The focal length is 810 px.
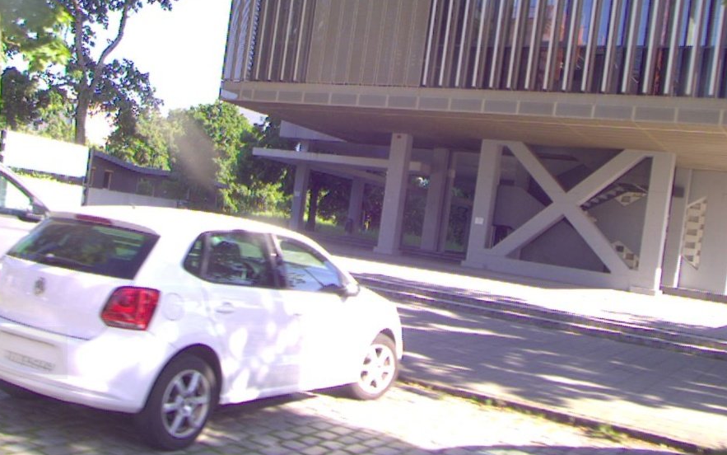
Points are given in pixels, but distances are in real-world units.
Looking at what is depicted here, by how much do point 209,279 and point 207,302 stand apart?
0.16 meters

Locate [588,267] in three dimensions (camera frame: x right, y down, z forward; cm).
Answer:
(750, 129, 2711)

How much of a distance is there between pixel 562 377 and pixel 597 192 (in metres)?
18.7

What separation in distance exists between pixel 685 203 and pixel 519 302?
1577 cm

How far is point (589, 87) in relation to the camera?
21.9 meters

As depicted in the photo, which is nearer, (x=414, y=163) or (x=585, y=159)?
(x=585, y=159)

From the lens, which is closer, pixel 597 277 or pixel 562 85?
pixel 562 85

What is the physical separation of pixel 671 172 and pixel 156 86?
18522mm

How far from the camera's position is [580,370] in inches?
385

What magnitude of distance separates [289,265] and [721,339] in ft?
32.2

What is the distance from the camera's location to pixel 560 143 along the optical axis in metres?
26.7

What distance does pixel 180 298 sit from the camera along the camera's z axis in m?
5.08

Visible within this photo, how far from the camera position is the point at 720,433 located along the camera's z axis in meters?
7.17

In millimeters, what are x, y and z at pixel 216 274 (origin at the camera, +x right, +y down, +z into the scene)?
(-987, 307, 5442)

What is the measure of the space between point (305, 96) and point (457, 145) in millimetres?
7243

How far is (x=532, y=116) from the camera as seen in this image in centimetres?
2252

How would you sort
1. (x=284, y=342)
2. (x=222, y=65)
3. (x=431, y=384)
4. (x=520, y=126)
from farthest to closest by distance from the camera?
(x=222, y=65) > (x=520, y=126) > (x=431, y=384) > (x=284, y=342)

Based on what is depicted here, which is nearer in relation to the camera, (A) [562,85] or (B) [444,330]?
(B) [444,330]

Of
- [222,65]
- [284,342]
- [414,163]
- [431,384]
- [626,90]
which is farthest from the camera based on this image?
[414,163]

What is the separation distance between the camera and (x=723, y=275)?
28203 millimetres

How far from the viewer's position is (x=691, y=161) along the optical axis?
26.6m

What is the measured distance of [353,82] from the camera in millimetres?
25661

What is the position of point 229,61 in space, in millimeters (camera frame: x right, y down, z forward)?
(-4694, -5582, 28462)
